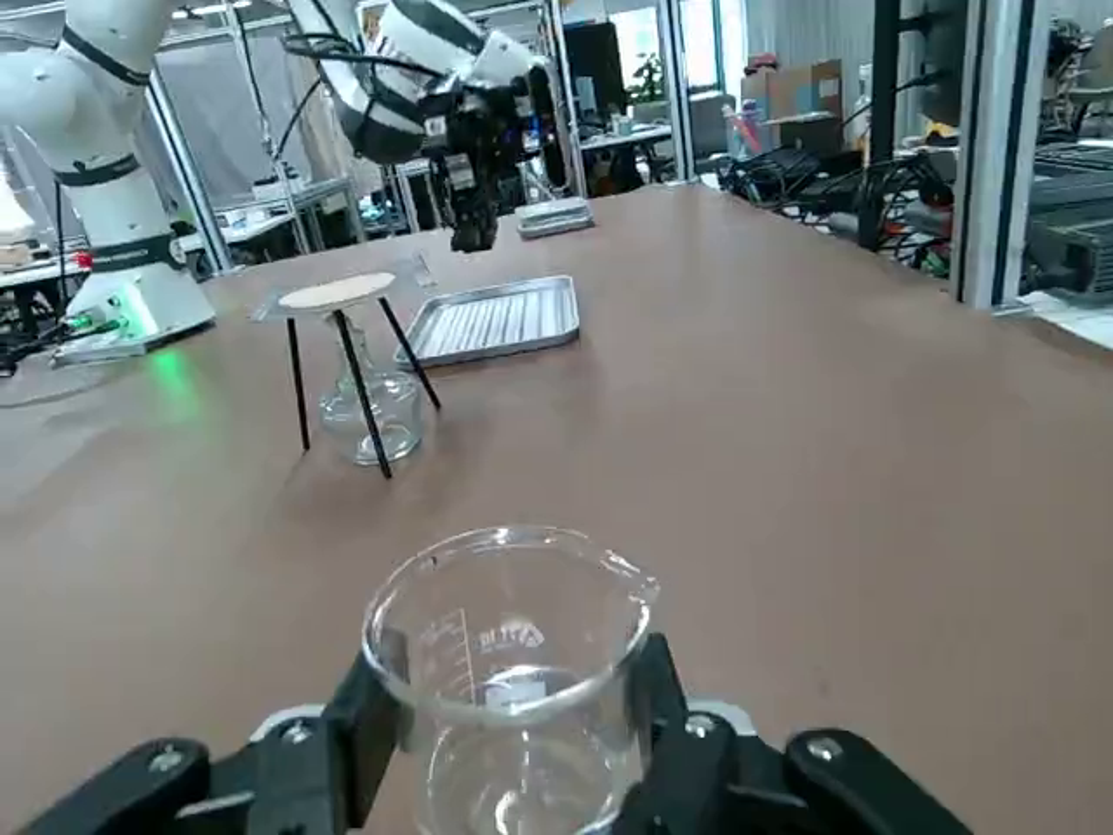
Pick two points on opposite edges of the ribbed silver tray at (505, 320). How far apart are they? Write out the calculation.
Actual size ≈ 19.7 cm
Edges: (407, 337), (577, 306)
Apparent size = sqrt((577 - 407)^2 + (337 - 306)^2) = 173 px
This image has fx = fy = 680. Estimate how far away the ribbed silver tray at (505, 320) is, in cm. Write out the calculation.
Distance = focal length * actual size / apparent size = 680 * 19.7 / 173 = 77.4 cm
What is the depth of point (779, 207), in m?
1.182
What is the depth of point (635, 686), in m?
0.128
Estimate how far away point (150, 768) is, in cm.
9.7
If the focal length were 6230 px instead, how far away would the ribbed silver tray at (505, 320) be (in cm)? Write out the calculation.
Distance = focal length * actual size / apparent size = 6230 * 19.7 / 173 = 709.4 cm
